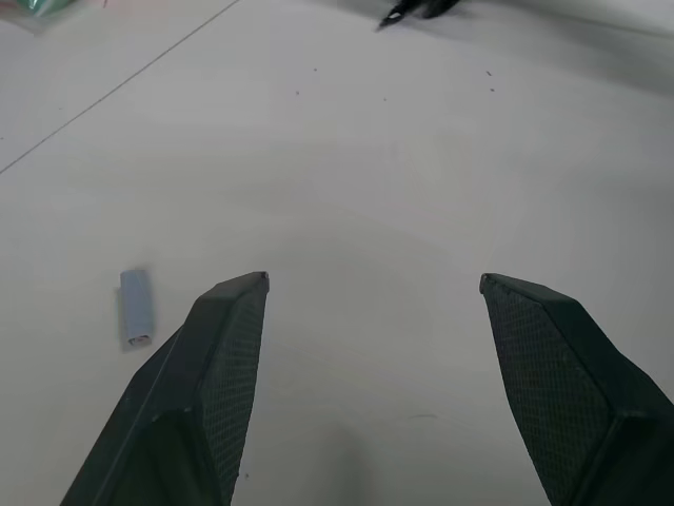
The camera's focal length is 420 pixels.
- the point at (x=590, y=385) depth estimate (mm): 61
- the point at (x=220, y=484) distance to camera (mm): 66
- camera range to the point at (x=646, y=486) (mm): 58
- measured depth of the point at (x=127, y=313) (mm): 178
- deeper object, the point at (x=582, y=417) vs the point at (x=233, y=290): point at (x=233, y=290)
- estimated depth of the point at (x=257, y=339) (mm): 93
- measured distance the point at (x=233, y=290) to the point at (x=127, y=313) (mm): 118
